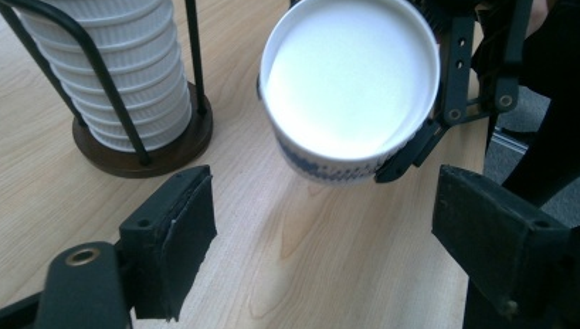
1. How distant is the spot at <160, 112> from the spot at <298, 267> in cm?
14.4 centimetres.
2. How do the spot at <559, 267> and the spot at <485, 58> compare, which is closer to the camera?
The spot at <559, 267>.
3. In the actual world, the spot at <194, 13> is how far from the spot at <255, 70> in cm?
12.9 centimetres.
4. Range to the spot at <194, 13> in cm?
19.5 centimetres.
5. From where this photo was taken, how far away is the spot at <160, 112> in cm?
21.5 centimetres.
